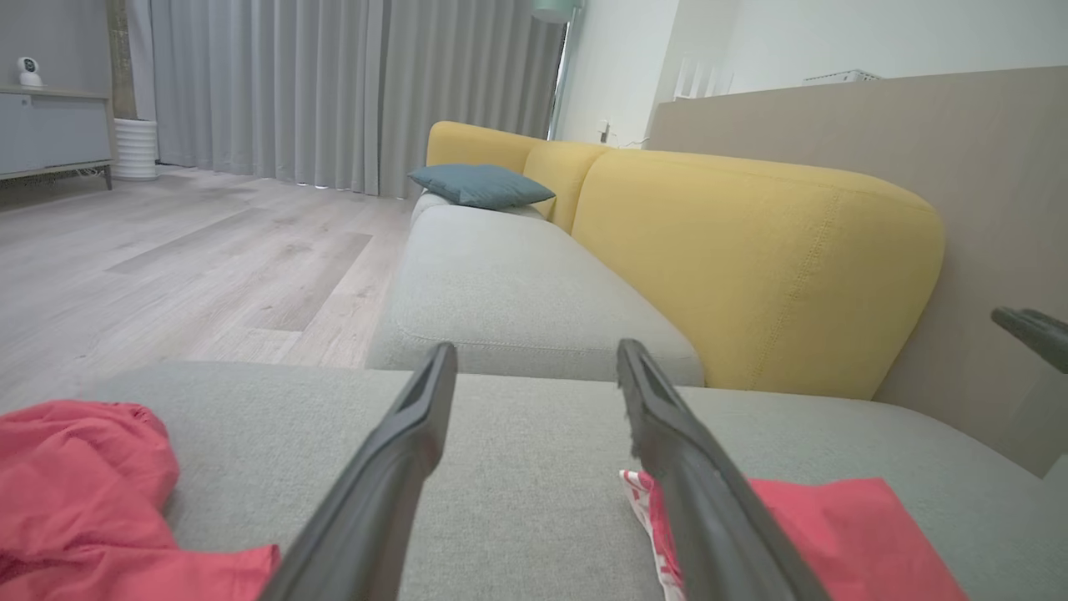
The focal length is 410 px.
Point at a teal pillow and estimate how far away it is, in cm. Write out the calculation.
Location: (484, 186)
Opposite edges: (425, 186), (545, 186)
Size in the image = 545 − 425 = 120 px
True size ≈ 51.8 cm
Distance = focal length × true size ÷ size in the image = 410 × 51.8 ÷ 120 = 177.0 cm
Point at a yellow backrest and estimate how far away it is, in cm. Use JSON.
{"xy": [780, 255], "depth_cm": 64.0}
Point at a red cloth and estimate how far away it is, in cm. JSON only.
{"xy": [90, 549], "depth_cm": 17.6}
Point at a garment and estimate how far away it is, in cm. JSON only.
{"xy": [865, 549], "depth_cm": 24.0}
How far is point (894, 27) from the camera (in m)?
1.011
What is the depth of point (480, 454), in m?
0.324
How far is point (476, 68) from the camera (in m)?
3.243
